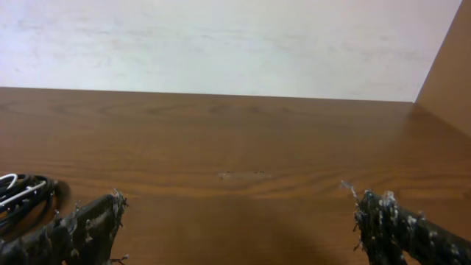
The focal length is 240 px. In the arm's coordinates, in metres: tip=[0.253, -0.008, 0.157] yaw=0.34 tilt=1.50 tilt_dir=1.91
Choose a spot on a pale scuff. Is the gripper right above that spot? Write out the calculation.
Pale scuff: at (239, 175)
Spot straight below the gripper: below the picture
Error right in the picture: about 0.012 m
Error up in the picture: about 0.213 m
Picture right, in the arm's axes = (cos(yaw), sin(yaw)) = (cos(0.34), sin(0.34)) = (0.943, 0.333)
Picture up, in the arm's axes = (-sin(yaw), cos(yaw)) = (-0.333, 0.943)
Move = error right * picture right + error up * picture up = 0.012 * (0.943, 0.333) + 0.213 * (-0.333, 0.943) = (-0.060, 0.205) m
Goal = tip + move = (0.253, -0.008) + (-0.060, 0.205) = (0.193, 0.197) m
Distance to move = sqrt((-0.060)^2 + 0.205^2) = 0.214 m
Lined up (within 0.02 m)? 0.214 >= 0.02, so no
